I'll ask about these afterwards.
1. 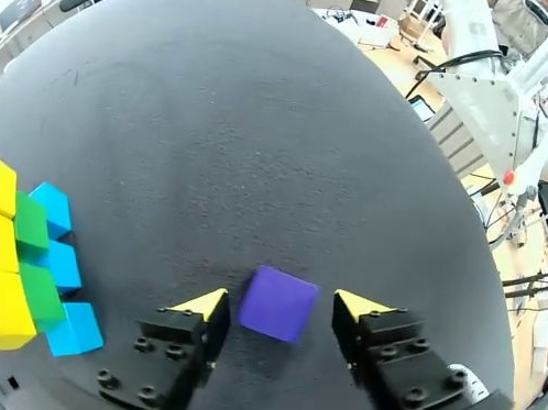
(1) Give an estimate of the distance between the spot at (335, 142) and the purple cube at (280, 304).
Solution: approx. 12.6 cm
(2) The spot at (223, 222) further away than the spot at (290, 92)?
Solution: no
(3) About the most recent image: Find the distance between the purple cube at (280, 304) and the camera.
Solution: approx. 10.0 cm
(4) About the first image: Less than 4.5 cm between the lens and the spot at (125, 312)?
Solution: no
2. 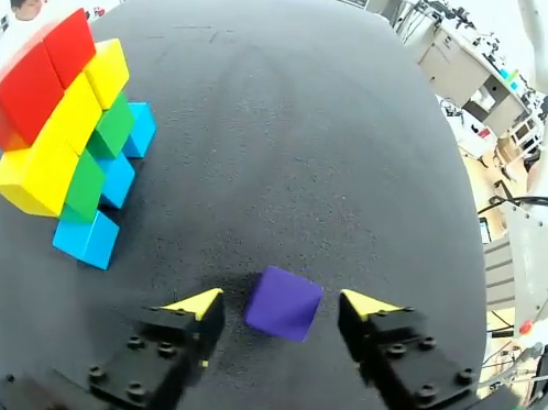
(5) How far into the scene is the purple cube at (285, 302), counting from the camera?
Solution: approx. 9.8 cm
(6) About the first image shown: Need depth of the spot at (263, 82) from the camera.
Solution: approx. 18.5 cm
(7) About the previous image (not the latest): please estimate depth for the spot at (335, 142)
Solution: approx. 17.1 cm
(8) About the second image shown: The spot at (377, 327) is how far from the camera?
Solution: approx. 6.5 cm
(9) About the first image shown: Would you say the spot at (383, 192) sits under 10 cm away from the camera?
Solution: no
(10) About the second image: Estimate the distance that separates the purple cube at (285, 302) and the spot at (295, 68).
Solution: approx. 23.5 cm
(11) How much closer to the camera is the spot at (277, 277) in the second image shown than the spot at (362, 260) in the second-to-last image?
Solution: 3.9 cm
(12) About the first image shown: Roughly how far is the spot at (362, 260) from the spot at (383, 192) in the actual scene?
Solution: approx. 5.6 cm
